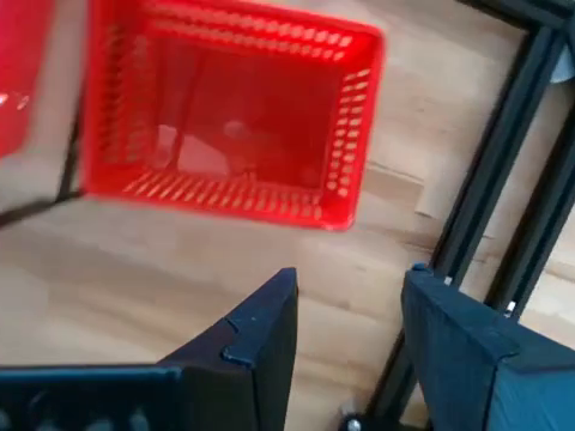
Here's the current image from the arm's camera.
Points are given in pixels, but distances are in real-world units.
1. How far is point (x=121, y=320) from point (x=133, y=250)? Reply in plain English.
~55 millimeters
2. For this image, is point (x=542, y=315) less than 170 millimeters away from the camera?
No.
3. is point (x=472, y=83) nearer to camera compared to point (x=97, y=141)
No.
